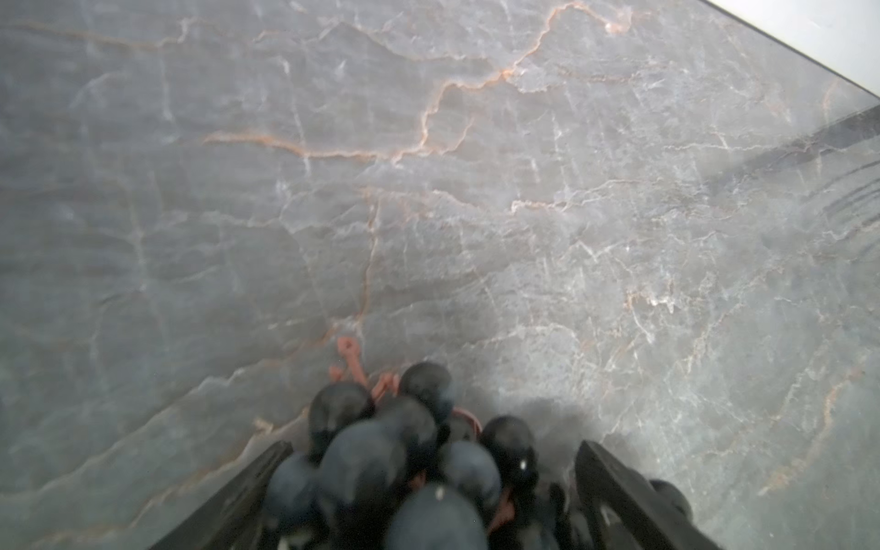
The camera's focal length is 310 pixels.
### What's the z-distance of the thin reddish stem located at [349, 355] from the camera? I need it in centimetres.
11.1

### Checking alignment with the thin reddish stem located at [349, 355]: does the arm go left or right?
left

